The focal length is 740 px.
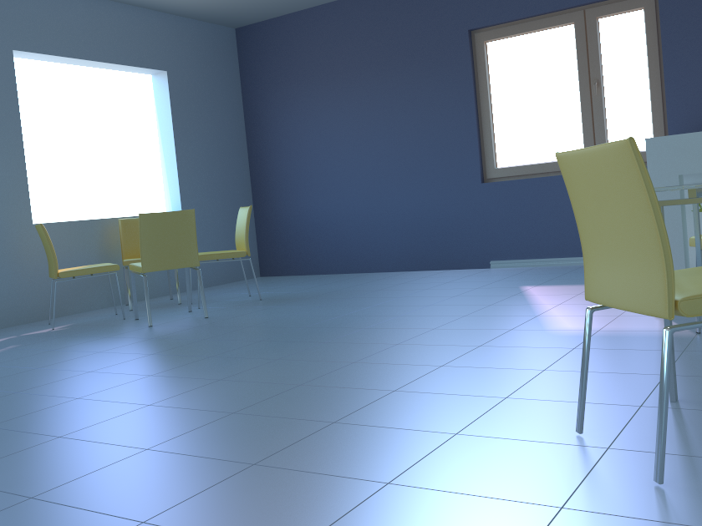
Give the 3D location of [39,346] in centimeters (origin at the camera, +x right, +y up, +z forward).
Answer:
(-174, -47, 420)

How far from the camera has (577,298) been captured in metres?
4.06

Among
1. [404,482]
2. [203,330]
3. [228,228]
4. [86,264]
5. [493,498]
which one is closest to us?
[493,498]

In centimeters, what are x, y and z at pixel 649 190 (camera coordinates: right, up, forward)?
(59, 14, 146)

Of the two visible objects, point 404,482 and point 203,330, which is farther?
point 203,330

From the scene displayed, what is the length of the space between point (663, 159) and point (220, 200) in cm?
464

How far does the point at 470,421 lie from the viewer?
204 centimetres

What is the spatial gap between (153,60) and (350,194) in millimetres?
2099

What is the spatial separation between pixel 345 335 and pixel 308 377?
857 mm

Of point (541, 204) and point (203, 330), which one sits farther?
point (541, 204)

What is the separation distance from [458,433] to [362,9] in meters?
5.34

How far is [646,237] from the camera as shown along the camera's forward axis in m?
1.49

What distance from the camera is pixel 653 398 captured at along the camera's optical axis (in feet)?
6.82

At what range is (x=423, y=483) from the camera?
1629 millimetres

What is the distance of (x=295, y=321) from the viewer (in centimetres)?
421

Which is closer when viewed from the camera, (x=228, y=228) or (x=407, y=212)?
(x=407, y=212)

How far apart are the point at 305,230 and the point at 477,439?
17.7ft

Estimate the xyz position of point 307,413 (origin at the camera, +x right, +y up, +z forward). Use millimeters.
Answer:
(-134, -460, 2278)

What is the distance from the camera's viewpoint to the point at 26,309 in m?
5.38

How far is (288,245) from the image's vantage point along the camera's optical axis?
729cm

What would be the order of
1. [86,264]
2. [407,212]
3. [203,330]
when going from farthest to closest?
1. [407,212]
2. [86,264]
3. [203,330]

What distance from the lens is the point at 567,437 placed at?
1.83 meters

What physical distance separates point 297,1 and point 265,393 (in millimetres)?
4890
